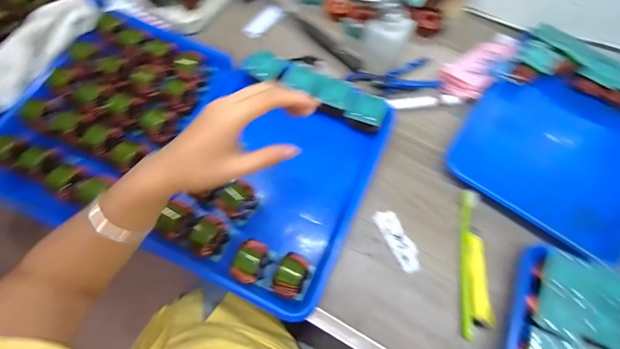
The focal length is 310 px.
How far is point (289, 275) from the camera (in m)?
0.351
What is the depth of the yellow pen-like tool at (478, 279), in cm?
39.2
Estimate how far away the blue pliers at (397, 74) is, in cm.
49.6
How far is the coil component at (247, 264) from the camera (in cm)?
37.4
